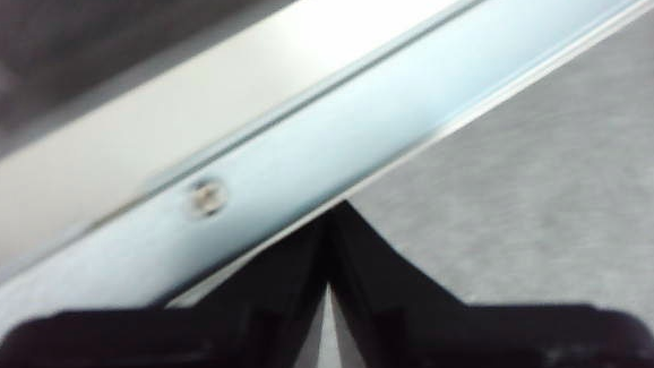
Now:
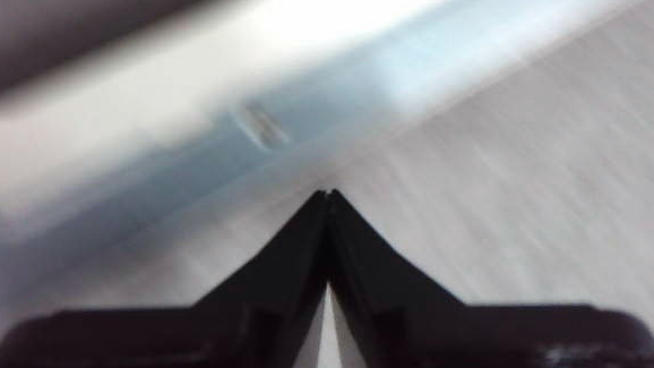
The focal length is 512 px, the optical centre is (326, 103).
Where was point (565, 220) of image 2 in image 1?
[548, 276]
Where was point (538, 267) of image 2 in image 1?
hidden
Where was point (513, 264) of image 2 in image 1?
hidden
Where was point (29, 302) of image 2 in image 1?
hidden
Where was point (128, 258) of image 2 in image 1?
hidden
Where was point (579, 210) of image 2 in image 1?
[562, 267]
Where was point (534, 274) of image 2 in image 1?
hidden
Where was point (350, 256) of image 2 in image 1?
on the gripper
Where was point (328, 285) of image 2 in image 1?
on the gripper
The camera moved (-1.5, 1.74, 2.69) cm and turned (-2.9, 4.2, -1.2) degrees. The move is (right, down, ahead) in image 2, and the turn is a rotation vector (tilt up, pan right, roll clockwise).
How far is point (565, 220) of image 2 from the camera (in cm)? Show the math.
In image 1: (548, 276)
Lens distortion: small
Without the rotation = (548, 276) rotated by (2.9, -4.2, 1.2) degrees = (498, 247)
Disparity in x = 498 - 565 = -67 px
Pixels from centre = 498 - 326 = 172 px
Depth = (focal length * move right - pixels from centre * move ahead) / disparity = (512 * (-1.5) - 172 * 2.69) / (-67) = (-768 - 462.68) / (-67) = -1230.68 / (-67) = 18.4 cm
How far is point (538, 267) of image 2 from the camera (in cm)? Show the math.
In image 1: hidden, so can't triangulate
Estimated depth ~ 18.4 cm
